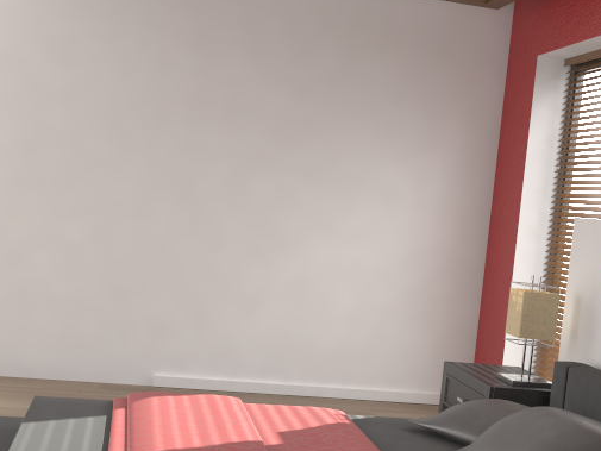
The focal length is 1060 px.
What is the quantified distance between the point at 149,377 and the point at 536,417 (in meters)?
3.21

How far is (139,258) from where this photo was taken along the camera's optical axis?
19.9 feet

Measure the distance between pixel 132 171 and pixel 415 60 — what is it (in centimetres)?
178

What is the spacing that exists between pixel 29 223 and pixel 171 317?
93cm

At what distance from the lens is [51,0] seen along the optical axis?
19.5 ft

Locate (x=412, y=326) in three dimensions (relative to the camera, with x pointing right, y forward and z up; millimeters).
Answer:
(674, 6326, -610)

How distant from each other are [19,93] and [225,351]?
182 centimetres

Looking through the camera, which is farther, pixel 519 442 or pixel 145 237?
pixel 145 237

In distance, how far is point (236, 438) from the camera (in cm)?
335

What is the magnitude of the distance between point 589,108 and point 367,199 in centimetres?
141

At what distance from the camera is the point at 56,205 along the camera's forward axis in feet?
19.7

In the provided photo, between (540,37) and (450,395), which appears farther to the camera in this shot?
(540,37)

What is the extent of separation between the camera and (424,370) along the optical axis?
6.35 m

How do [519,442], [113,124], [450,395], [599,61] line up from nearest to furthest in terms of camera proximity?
[519,442] < [450,395] < [599,61] < [113,124]

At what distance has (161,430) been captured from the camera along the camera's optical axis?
3.37 m

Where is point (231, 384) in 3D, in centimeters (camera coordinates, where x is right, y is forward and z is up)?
(-39, 615, -92)

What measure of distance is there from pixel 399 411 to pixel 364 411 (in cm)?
23

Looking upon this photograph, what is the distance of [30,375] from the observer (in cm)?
601

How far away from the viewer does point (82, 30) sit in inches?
235

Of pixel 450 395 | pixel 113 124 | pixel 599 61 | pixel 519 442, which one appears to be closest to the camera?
pixel 519 442

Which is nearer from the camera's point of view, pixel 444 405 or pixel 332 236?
pixel 444 405

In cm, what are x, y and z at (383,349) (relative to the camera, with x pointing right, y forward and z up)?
(50, 630, -74)

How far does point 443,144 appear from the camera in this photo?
6.32 metres
